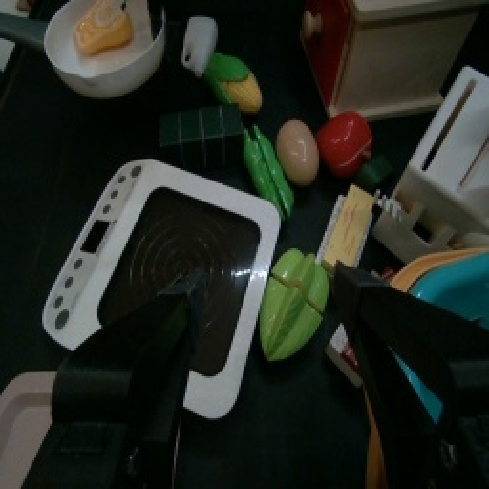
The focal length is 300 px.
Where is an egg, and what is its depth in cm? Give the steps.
Pixel: (297, 148)
Edge pixels: (280, 159), (316, 147)
Span in pixels = √((316 − 280)² + (159 − 147)²) = 38 px
Physical span ≈ 4.0 cm
Distance = focal length × physical span ÷ span in pixels = 300 × 4.0 ÷ 38 = 31.6 cm
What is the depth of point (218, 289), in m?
0.264
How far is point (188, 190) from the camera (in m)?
0.303
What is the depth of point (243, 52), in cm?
46.4
